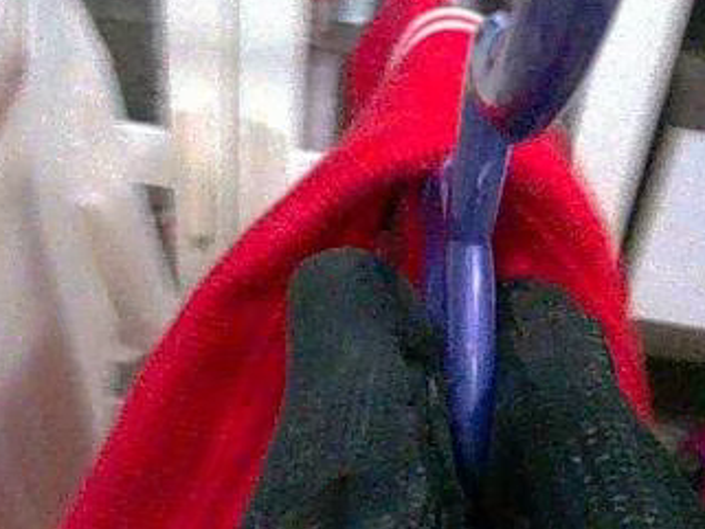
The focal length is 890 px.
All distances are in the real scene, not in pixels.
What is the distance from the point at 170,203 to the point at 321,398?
2.541 feet

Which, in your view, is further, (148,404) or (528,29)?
(148,404)

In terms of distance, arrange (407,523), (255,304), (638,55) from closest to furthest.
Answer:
1. (407,523)
2. (255,304)
3. (638,55)

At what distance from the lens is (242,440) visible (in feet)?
0.39

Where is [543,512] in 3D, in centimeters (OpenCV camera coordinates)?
(1.4, 1.7, 6.3)

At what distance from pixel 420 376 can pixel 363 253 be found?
0.02 metres

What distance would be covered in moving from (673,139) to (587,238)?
26.36 inches

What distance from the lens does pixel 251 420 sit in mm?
118

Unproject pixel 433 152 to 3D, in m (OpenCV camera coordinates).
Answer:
(0.009, -0.013, 0.101)

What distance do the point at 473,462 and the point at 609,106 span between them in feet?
2.24

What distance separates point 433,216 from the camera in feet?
0.32

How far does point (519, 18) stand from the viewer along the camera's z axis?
62 mm

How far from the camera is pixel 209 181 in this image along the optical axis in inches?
31.59

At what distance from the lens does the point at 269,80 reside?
74.3cm

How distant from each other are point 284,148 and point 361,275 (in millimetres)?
700

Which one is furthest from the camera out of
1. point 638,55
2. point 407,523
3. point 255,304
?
point 638,55

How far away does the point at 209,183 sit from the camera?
0.80 m

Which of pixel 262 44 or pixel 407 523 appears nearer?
pixel 407 523

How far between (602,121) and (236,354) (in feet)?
2.15

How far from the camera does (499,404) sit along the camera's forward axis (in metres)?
0.07

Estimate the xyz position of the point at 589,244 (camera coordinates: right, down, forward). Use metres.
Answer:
(0.031, -0.003, 0.113)

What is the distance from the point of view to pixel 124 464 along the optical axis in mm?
115
